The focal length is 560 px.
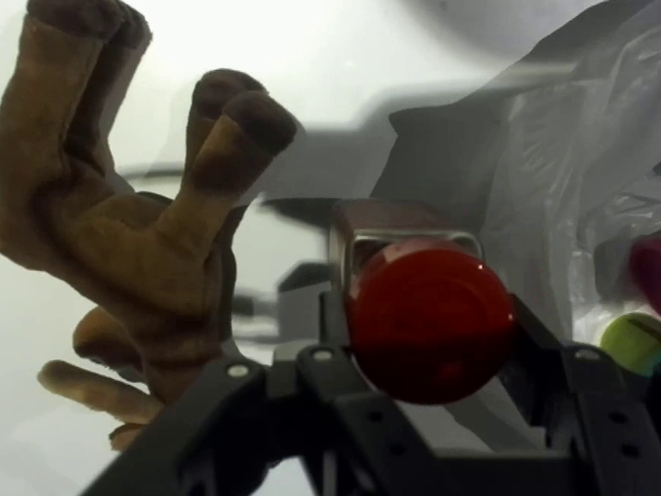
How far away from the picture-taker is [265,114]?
0.744 ft

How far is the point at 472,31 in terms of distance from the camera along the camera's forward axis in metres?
0.268

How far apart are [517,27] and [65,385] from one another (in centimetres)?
26.3

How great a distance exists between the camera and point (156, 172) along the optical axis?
0.278 meters

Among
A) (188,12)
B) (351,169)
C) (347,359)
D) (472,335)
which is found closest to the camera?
(347,359)

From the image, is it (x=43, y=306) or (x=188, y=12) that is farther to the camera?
(x=43, y=306)

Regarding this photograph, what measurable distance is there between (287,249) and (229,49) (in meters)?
0.103

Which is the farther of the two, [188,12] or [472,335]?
[188,12]

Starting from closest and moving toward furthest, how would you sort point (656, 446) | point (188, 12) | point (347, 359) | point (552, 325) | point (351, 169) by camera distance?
point (656, 446)
point (347, 359)
point (552, 325)
point (188, 12)
point (351, 169)

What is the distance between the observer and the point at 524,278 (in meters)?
0.234

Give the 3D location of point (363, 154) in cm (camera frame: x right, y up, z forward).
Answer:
(1.6, 4.7, 28.2)

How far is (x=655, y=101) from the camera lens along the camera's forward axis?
0.253 meters

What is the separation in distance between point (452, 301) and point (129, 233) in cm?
14.5

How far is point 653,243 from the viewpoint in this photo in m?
0.282

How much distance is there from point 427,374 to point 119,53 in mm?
187

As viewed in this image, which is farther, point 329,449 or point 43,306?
point 43,306

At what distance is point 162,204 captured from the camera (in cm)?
25.3

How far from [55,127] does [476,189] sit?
199 mm

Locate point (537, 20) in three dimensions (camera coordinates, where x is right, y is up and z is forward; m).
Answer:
(0.098, 0.108, 0.268)

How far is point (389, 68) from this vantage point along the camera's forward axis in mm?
270

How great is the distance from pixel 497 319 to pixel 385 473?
0.257 ft

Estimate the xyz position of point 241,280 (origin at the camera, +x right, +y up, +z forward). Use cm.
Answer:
(-4.8, -1.7, 29.7)

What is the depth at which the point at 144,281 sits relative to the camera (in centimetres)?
23.4
